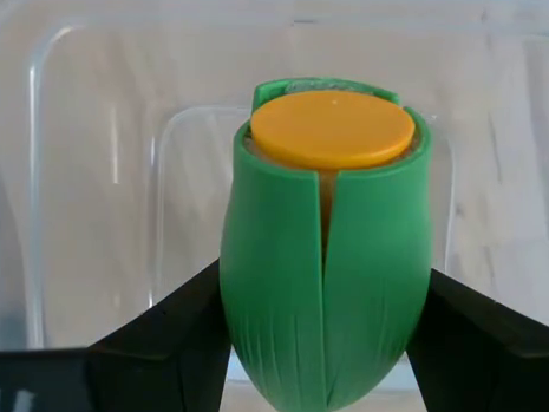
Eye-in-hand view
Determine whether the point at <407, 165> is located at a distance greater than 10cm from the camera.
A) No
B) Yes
A
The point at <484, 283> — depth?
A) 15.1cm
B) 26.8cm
A
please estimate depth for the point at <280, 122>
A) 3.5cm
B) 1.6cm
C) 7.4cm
C
